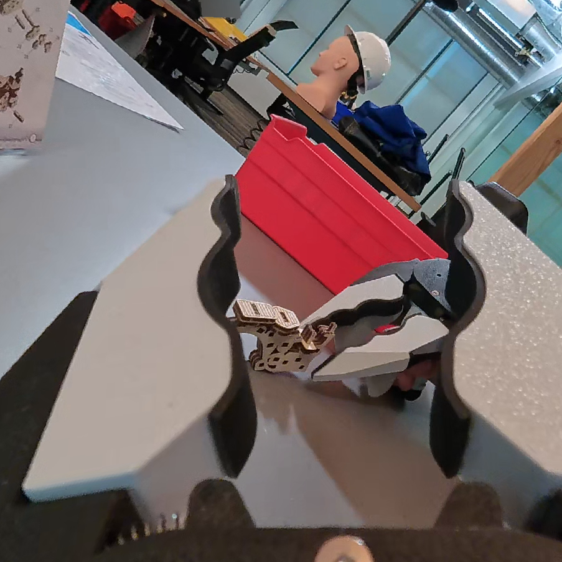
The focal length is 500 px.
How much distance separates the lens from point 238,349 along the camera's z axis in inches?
3.25

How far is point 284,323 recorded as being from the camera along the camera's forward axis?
1.014ft

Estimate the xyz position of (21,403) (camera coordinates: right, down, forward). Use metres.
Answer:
(-0.036, 0.016, 0.079)

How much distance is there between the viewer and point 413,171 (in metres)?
1.852

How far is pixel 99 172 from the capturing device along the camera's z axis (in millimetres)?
386

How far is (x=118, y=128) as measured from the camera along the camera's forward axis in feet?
1.615

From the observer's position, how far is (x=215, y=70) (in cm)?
379.5

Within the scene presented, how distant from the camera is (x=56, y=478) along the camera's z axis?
0.228ft

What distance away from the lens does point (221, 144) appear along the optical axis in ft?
2.439

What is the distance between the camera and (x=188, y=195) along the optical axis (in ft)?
1.587
